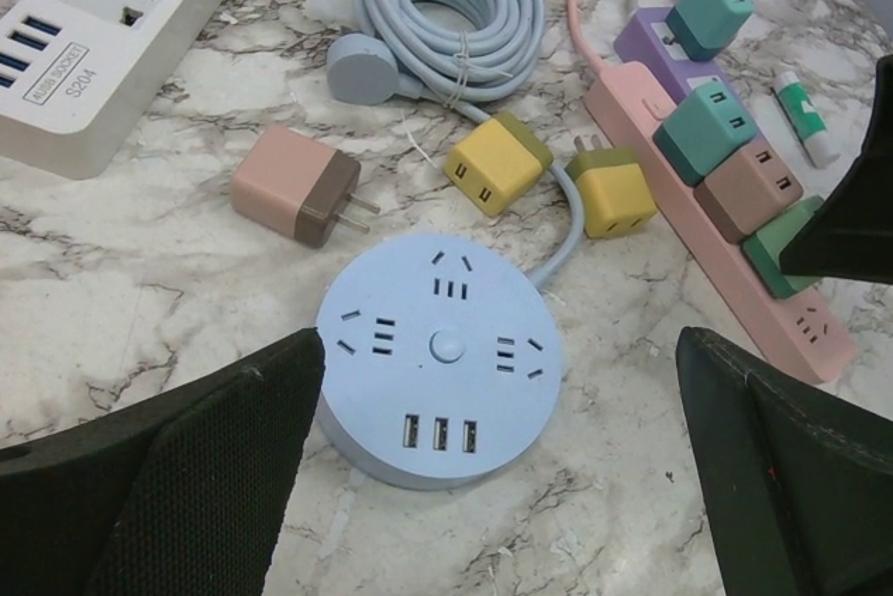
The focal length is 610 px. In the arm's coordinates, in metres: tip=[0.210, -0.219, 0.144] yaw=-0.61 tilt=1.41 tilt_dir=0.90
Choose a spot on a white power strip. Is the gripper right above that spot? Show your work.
White power strip: at (52, 85)
Going straight down, the gripper lands at: (402, 440)
Error right in the image ≈ -0.152 m
Error up in the image ≈ 0.122 m
Image right, in the arm's axes = (cos(yaw), sin(yaw)) = (cos(-0.61), sin(-0.61)) = (0.820, -0.573)
Image up, in the arm's axes = (-sin(yaw), cos(yaw)) = (0.573, 0.820)
Move = error right * image right + error up * image up = -0.152 * (0.820, -0.573) + 0.122 * (0.573, 0.820) = (-0.055, 0.187) m
Target = tip + move = (0.210, -0.219) + (-0.055, 0.187) = (0.155, -0.032) m
Distance to move = sqrt((-0.055)^2 + 0.187^2) = 0.195 m
Lined up (within 0.02 m)? 0.195 >= 0.02, so no
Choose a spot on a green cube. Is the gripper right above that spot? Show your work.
Green cube: at (709, 127)
Going straight down, the gripper lands at: (402, 440)
Error right in the image ≈ 0.143 m
Error up in the image ≈ 0.173 m
Image right, in the arm's axes = (cos(yaw), sin(yaw)) = (cos(-0.61), sin(-0.61)) = (0.820, -0.573)
Image up, in the arm's axes = (-sin(yaw), cos(yaw)) = (0.573, 0.820)
Move = error right * image right + error up * image up = 0.143 * (0.820, -0.573) + 0.173 * (0.573, 0.820) = (0.216, 0.060) m
Target = tip + move = (0.210, -0.219) + (0.216, 0.060) = (0.426, -0.159) m
Distance to move = sqrt(0.216^2 + 0.060^2) = 0.224 m
Lined up (within 0.02 m)? 0.224 >= 0.02, so no
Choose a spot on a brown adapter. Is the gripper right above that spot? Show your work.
Brown adapter: at (293, 181)
Going straight down, the gripper lands at: (402, 440)
Error right in the image ≈ -0.059 m
Error up in the image ≈ 0.105 m
Image right, in the arm's axes = (cos(yaw), sin(yaw)) = (cos(-0.61), sin(-0.61)) = (0.820, -0.573)
Image up, in the arm's axes = (-sin(yaw), cos(yaw)) = (0.573, 0.820)
Move = error right * image right + error up * image up = -0.059 * (0.820, -0.573) + 0.105 * (0.573, 0.820) = (0.012, 0.120) m
Target = tip + move = (0.210, -0.219) + (0.012, 0.120) = (0.222, -0.099) m
Distance to move = sqrt(0.012^2 + 0.120^2) = 0.121 m
Lined up (within 0.02 m)? 0.121 >= 0.02, so no
